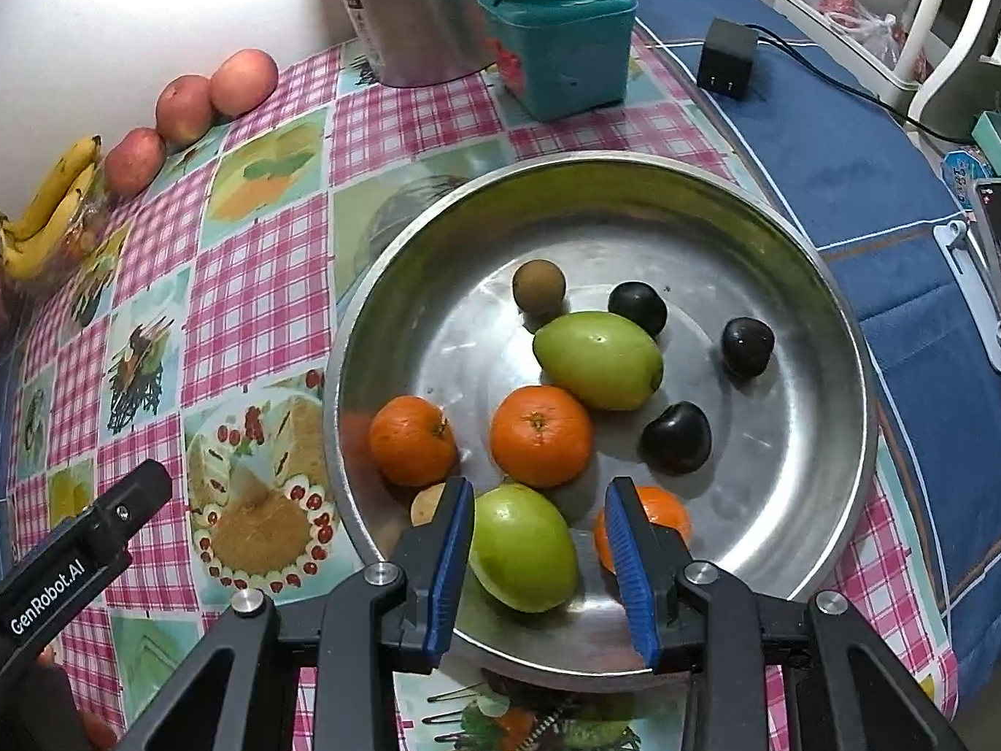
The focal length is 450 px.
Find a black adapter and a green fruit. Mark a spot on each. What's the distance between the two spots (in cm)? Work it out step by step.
Black adapter: pixel (729, 43), depth ≈ 22.8 cm
Green fruit: pixel (600, 356), depth ≈ 16.4 cm
Difference in the image plane ≈ 25.2 cm
Depth difference = 22.8 - 16.4 = 6.4 cm
Straight-line distance = √(difference in the image plane² + depth difference²) = √(25.2² + 6.4²) = 26.0 cm
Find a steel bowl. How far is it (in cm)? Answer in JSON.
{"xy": [434, 326], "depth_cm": 21.1}
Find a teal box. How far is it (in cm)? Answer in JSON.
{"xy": [559, 43], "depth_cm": 20.0}
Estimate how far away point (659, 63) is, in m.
0.277
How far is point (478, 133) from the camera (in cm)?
26.1
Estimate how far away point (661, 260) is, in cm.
21.3
